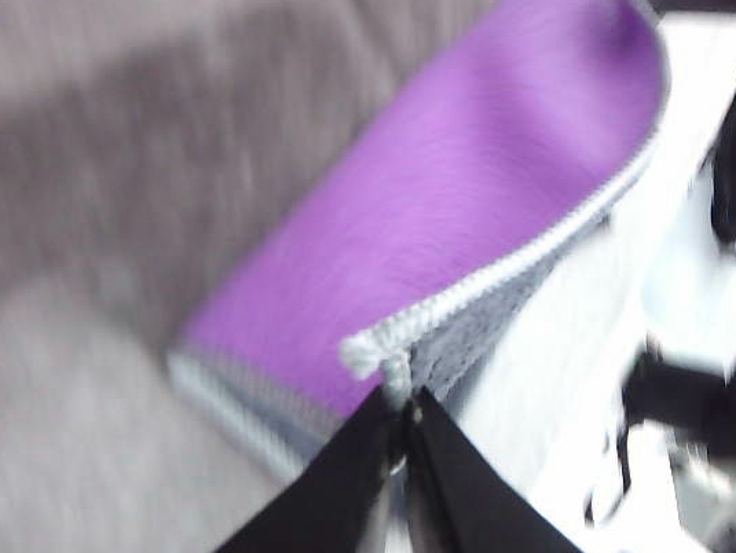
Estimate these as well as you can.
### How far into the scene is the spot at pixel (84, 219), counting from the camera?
0.151 meters

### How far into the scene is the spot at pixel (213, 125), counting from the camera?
0.172 meters

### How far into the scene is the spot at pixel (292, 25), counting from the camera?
0.185 meters

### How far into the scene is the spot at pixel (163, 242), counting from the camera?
0.167 meters

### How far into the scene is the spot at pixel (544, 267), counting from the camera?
0.168 meters

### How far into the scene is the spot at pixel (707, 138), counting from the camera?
0.556 meters

